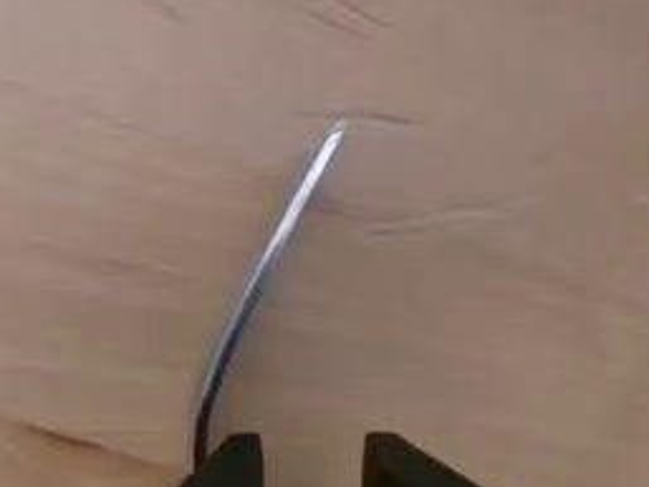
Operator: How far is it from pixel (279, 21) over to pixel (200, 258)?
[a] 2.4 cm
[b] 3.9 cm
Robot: [b]
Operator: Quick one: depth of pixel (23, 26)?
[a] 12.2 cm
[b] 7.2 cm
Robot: [a]
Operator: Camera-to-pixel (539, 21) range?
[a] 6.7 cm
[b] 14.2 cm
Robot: [b]
